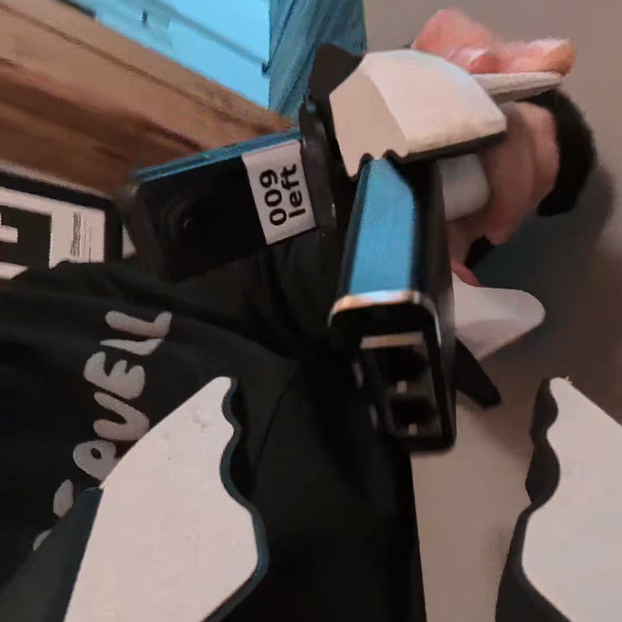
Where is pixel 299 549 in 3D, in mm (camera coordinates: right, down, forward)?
(-8, 160, 303)

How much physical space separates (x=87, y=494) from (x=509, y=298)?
0.507 feet

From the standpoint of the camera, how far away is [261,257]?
1.509ft

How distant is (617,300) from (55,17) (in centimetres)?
89.0

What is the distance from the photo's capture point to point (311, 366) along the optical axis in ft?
1.31

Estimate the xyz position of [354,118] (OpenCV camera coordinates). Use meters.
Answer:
(0.015, -0.056, 0.161)

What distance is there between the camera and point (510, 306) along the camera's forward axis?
7.05 inches

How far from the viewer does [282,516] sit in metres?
0.31

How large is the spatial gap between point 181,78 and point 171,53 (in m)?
3.57

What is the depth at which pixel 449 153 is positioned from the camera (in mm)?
113

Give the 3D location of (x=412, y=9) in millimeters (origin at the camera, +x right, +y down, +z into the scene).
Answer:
(97, -261, 487)

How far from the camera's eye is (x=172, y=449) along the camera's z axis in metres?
0.10

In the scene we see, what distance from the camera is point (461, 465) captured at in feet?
0.88

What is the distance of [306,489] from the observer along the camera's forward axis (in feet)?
1.05

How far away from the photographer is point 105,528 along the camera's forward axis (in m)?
0.08
